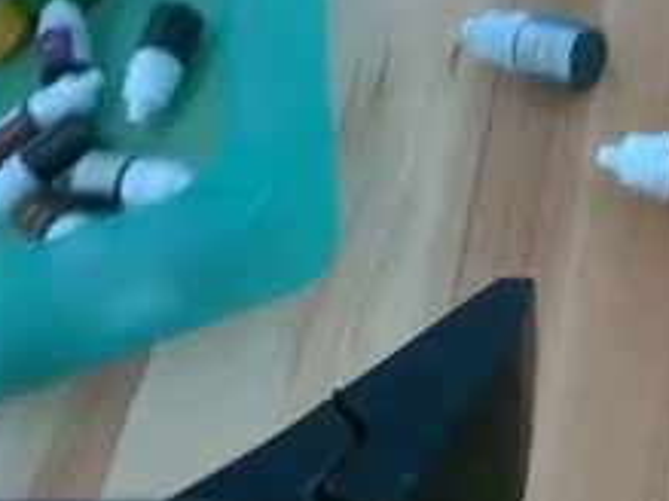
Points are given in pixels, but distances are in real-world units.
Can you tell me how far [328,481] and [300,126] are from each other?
0.246m

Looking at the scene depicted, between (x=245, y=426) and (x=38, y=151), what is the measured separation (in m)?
0.137

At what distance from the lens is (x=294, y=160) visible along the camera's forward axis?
11.56 inches

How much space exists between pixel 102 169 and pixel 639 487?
20.9 cm

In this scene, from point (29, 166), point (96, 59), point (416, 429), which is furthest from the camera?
point (96, 59)

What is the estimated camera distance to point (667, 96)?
10.77 inches

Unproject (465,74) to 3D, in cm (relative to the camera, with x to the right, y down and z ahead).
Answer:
(4.2, -5.6, 31.7)

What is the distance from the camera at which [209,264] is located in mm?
288

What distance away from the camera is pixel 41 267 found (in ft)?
0.918

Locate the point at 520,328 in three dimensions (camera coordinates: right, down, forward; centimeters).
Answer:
(1.7, 0.7, 9.1)

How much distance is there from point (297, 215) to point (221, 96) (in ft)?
0.321

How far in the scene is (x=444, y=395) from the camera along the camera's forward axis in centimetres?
7.7

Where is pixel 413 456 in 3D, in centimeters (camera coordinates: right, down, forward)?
(0.6, 1.4, 6.8)

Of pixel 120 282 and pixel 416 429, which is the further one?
pixel 120 282

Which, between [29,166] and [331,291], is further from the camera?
[29,166]

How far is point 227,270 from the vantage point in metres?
0.291

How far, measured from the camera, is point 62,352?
0.325m

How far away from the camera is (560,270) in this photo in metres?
0.266

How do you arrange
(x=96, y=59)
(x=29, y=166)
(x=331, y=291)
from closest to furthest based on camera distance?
1. (x=331, y=291)
2. (x=29, y=166)
3. (x=96, y=59)

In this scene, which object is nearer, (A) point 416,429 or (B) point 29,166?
(A) point 416,429

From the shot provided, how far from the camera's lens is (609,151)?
26.1 cm

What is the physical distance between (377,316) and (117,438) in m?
0.085

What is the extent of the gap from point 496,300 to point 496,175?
19.8cm
